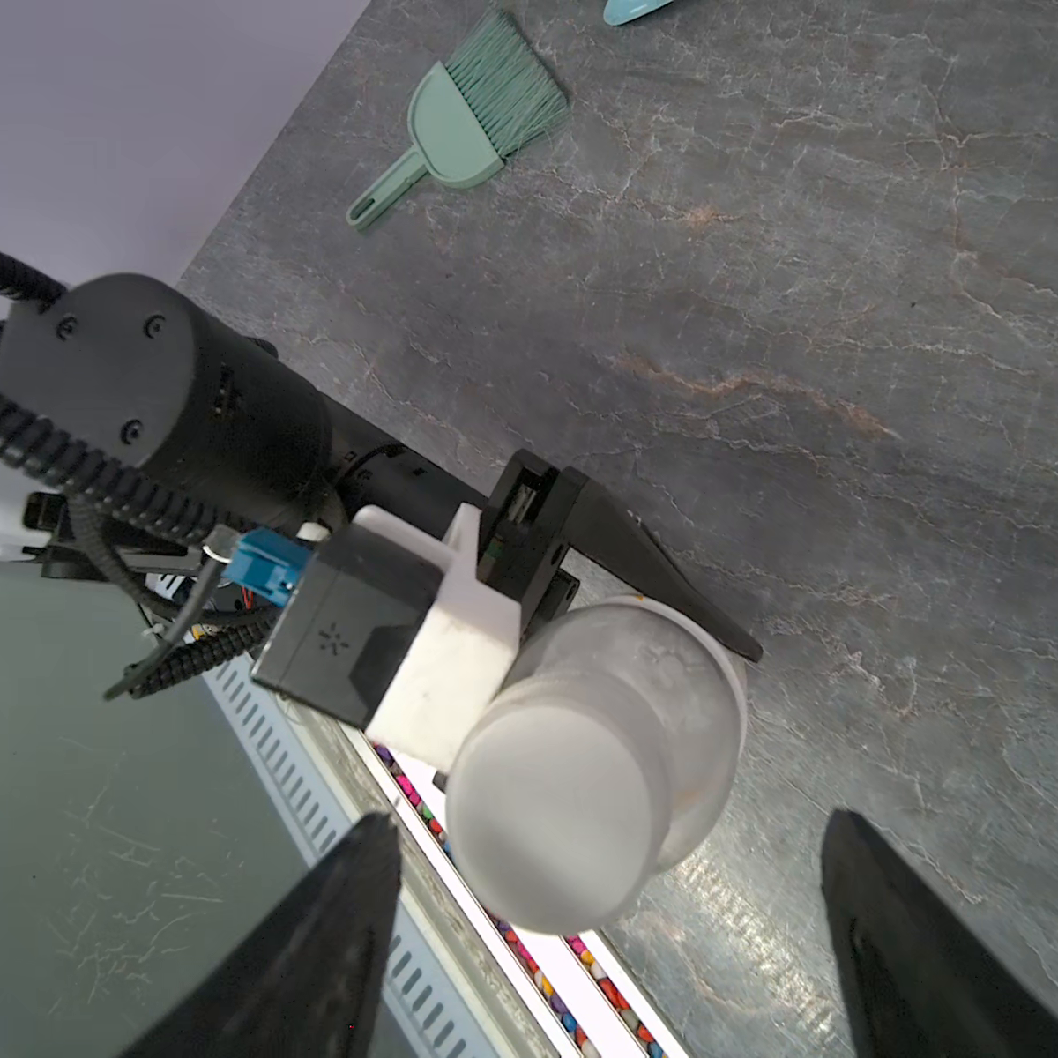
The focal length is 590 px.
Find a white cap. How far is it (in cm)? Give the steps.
Pixel: (562, 777)
Edges: (447, 805), (668, 805)
Size in the image = 668 - 447 = 221 px
True size ~ 4.1 cm
Depth = focal length * true size / size in the image = 590 * 4.1 / 221 = 10.9 cm
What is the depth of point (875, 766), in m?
0.30
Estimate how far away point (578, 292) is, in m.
0.41
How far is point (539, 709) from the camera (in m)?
0.11
